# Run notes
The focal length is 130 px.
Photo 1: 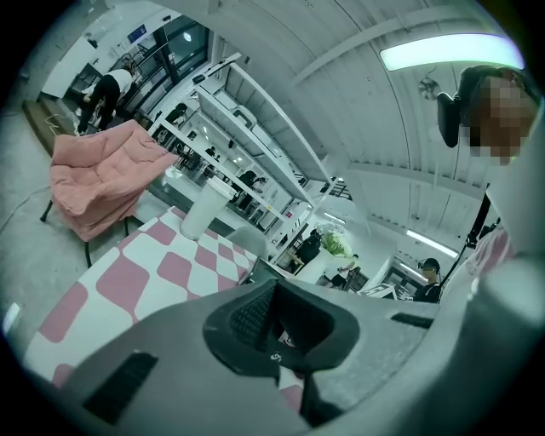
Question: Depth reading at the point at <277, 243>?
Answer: 184 centimeters.

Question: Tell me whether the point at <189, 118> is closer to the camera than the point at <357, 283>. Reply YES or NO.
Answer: YES.

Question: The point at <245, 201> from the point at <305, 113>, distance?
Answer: 329 centimeters.

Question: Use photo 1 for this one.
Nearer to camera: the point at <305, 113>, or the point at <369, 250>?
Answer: The point at <305, 113>.

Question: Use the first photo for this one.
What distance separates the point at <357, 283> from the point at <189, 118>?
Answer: 544 centimeters.

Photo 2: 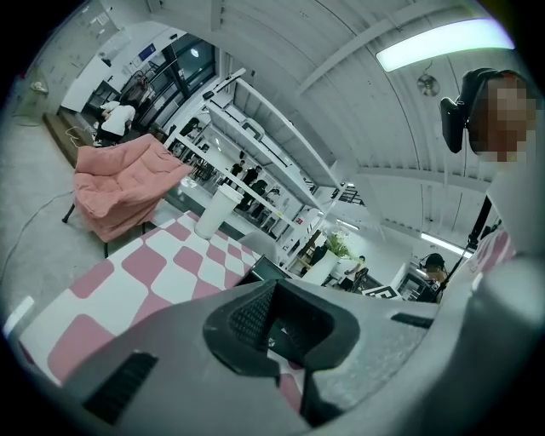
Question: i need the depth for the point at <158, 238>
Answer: 25 centimeters.

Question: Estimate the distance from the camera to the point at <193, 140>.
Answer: 138 centimeters.

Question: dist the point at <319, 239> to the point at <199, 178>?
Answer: 503 centimeters.

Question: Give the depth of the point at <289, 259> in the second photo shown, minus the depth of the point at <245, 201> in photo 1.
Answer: -279 centimeters.

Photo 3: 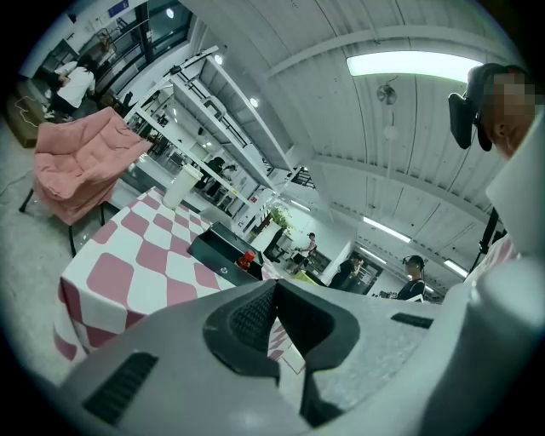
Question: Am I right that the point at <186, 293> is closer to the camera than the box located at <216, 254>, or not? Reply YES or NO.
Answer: YES.

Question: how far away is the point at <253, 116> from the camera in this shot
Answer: 133 centimeters.

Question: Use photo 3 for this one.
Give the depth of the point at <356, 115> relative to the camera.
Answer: 136 centimeters.

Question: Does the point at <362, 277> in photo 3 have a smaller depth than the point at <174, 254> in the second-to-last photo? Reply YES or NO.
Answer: NO.

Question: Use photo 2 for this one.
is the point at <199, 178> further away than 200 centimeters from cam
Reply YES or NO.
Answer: YES.

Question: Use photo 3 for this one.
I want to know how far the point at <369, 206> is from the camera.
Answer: 286 centimeters.

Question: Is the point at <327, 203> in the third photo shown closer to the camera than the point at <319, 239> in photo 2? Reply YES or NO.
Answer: YES.

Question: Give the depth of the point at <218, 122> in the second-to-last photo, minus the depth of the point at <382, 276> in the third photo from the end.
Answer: -216 centimeters.

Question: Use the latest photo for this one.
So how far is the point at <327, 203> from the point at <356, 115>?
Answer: 297 centimeters.

